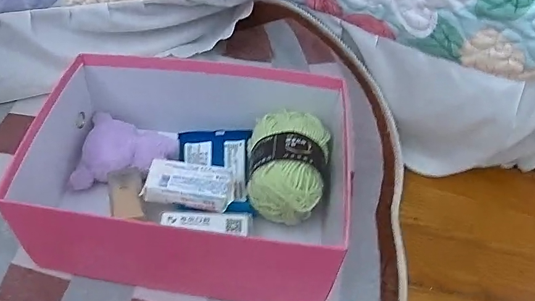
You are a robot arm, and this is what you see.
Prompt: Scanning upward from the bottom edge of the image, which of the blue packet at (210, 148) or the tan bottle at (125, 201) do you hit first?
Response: the tan bottle

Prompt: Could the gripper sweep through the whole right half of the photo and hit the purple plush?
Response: no

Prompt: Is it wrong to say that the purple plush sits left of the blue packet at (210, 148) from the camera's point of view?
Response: no

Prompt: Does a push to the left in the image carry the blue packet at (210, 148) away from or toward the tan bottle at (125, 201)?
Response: toward

